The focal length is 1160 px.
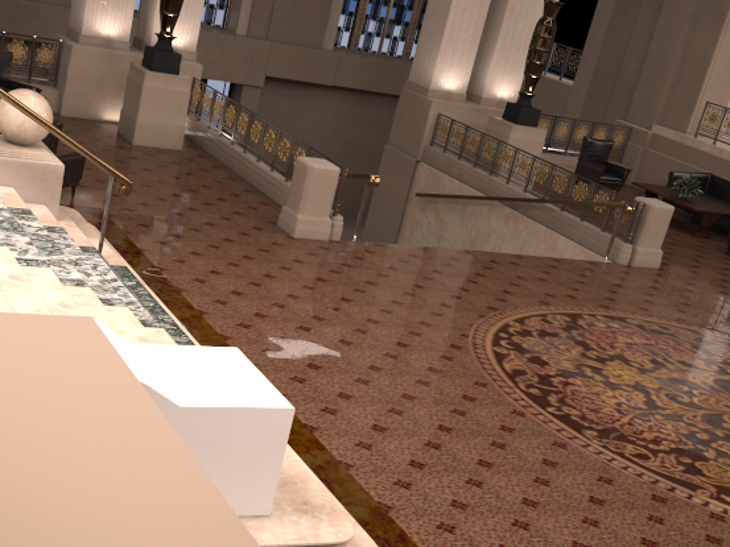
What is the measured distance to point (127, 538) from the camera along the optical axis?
4185 mm

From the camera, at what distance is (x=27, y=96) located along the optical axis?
10036 millimetres

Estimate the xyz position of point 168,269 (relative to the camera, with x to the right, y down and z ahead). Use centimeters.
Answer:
(-181, -4, 1068)

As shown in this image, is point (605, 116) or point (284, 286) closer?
point (284, 286)

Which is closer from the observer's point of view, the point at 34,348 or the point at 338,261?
the point at 34,348

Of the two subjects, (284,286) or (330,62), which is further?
(330,62)

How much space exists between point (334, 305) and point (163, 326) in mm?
2391

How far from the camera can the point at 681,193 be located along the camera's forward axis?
18573 millimetres

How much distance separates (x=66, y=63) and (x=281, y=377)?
29.3 feet

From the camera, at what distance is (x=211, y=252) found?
37.8ft

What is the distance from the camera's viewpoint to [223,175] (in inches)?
588

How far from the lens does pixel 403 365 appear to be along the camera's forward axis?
9.67 m

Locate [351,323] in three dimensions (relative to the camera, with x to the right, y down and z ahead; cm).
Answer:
(-12, 45, 1042)

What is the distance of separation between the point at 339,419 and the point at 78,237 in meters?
3.14

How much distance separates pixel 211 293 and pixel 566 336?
142 inches

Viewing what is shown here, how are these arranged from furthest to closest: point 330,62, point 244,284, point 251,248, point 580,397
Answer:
point 330,62 → point 251,248 → point 244,284 → point 580,397

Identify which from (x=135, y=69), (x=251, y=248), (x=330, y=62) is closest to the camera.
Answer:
(x=251, y=248)

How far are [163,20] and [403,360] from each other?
7.52 meters

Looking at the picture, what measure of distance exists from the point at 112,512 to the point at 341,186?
8.85 m

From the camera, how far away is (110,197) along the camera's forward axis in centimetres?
978

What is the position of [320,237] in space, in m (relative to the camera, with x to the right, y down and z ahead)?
(-0.50, -0.39, 12.96)

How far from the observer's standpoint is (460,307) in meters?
11.7

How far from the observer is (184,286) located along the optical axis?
10.3m
